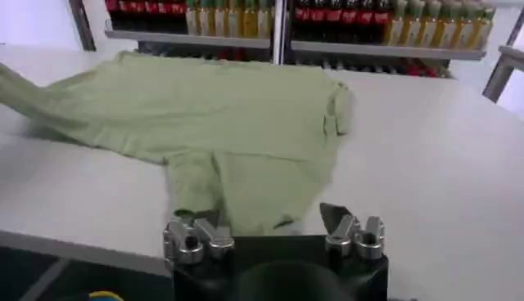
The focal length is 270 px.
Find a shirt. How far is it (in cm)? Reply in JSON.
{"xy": [220, 114], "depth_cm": 43.6}
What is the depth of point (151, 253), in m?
0.218
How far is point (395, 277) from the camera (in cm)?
20.8
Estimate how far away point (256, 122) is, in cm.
41.7
